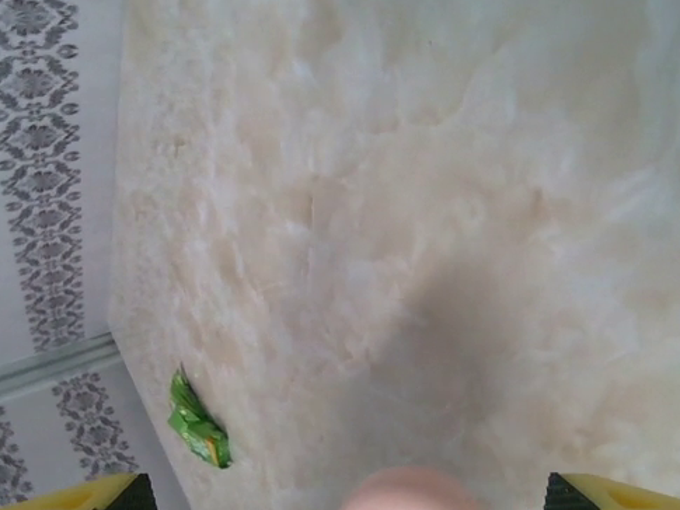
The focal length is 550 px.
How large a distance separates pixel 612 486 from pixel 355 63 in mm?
201

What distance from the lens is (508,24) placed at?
17.7 cm

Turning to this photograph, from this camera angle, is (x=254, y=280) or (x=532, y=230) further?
(x=254, y=280)

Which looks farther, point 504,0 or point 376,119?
point 376,119

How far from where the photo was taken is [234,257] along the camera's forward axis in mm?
393

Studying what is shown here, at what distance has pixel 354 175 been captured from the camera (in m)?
0.261

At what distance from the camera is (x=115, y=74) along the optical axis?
1.597 feet

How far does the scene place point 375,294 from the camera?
0.271 metres

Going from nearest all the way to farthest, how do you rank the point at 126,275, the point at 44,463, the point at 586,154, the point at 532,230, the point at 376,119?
the point at 586,154 < the point at 532,230 < the point at 376,119 < the point at 126,275 < the point at 44,463

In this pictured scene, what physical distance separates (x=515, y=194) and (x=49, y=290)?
66.8cm

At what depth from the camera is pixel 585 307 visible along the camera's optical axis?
17.8 centimetres

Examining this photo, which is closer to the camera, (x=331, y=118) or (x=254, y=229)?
(x=331, y=118)

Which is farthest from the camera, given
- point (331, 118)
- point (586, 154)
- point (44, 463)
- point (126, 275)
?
point (44, 463)

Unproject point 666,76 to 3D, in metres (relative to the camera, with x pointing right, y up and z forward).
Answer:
(0.085, 0.046, 0.144)

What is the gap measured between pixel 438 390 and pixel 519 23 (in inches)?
6.07

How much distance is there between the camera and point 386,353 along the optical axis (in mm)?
276

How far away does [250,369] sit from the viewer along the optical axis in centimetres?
42.7

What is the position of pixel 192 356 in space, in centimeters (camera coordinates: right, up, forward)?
(-14.5, -10.0, 53.8)

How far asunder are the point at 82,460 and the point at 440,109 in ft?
2.581

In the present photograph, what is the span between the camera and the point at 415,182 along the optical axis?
229mm

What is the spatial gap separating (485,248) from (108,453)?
771mm

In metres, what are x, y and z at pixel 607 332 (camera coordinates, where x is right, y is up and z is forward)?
(0.086, -0.025, 0.174)

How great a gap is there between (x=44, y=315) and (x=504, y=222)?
2.352ft
